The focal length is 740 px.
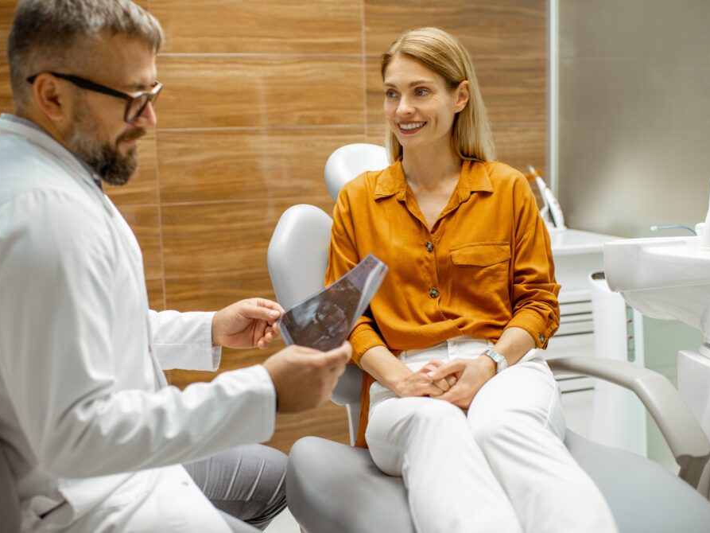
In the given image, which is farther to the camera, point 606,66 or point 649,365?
point 606,66

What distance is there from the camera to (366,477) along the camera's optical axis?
1.53 metres

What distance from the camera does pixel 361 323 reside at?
1800mm

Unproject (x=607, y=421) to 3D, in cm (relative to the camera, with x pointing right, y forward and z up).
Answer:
(86, 254, -53)

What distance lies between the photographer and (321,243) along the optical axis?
190 centimetres

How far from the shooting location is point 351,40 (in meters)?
3.16

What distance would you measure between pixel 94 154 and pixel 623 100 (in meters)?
2.53

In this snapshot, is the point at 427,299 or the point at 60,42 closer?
the point at 60,42

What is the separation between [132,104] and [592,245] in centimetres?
217

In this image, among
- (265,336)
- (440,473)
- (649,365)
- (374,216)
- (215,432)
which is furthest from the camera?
(649,365)

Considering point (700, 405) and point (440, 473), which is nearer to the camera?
point (440, 473)

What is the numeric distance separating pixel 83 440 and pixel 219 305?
2.22m

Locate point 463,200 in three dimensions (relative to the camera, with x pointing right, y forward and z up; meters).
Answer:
(0.27, 1.85, 0.17)

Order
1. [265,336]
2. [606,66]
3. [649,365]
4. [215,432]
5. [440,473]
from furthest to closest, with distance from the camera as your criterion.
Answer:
[606,66]
[649,365]
[265,336]
[440,473]
[215,432]

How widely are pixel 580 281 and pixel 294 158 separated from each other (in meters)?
1.28

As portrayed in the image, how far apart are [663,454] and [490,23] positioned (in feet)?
6.47

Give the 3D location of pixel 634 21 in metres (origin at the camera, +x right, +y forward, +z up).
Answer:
(1.12, 2.98, 0.98)

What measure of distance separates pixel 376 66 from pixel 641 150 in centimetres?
116

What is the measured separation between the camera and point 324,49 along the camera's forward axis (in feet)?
10.3

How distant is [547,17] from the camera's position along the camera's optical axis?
3469mm

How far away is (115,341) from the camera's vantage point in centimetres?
110

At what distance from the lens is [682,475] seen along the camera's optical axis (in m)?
1.48

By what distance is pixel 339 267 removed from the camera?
182 cm
